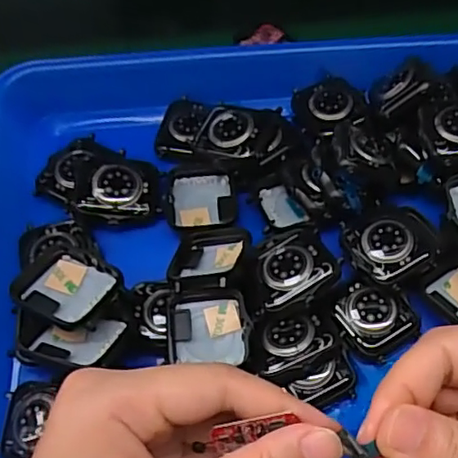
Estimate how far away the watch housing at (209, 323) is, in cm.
27.0
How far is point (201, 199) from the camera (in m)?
0.309
